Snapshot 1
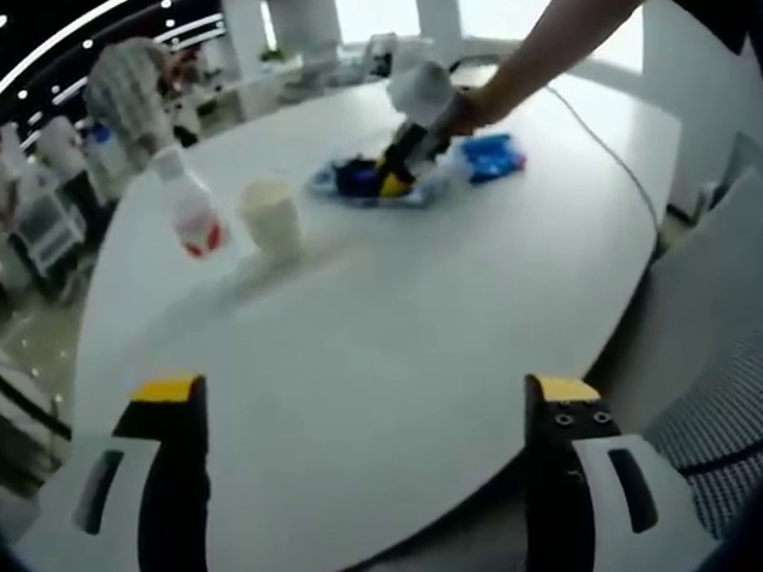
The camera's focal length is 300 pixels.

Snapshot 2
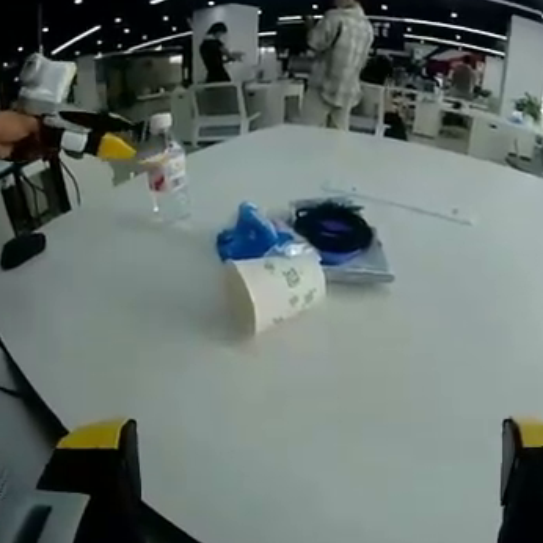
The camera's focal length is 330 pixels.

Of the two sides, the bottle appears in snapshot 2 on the left.
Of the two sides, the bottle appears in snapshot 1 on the left.
